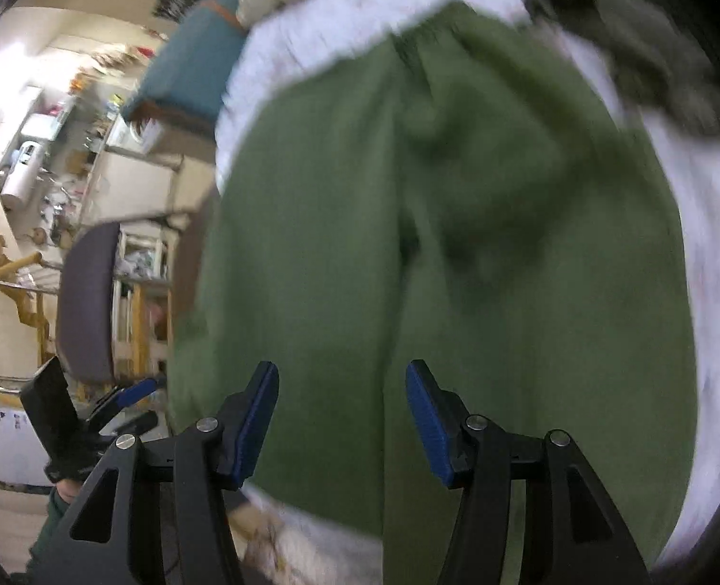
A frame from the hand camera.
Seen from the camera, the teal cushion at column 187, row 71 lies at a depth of 0.38 m.
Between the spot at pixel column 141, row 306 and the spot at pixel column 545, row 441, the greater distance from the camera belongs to the spot at pixel column 141, row 306.
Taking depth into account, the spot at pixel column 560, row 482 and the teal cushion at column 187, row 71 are 0.70 m apart.
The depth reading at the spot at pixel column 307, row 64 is 0.34 m.
